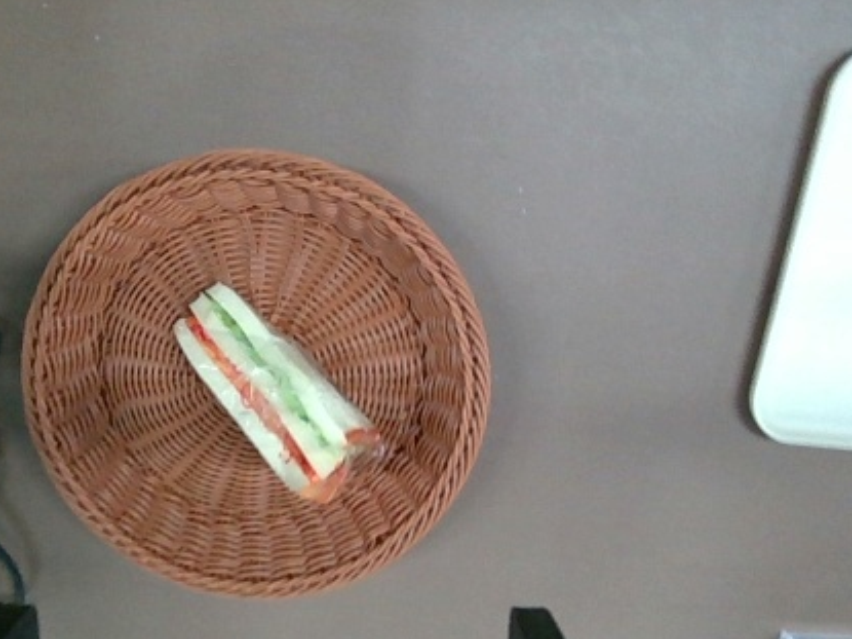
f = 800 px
(1) In terms of actual size, which is smaller: the basket at (x=319, y=247) or the sandwich? Format: JSON
Solution: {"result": "sandwich"}
(2) With the basket at (x=319, y=247) as the fixed target, is the sandwich moved down or up in the image? Format: JSON
Solution: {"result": "up"}
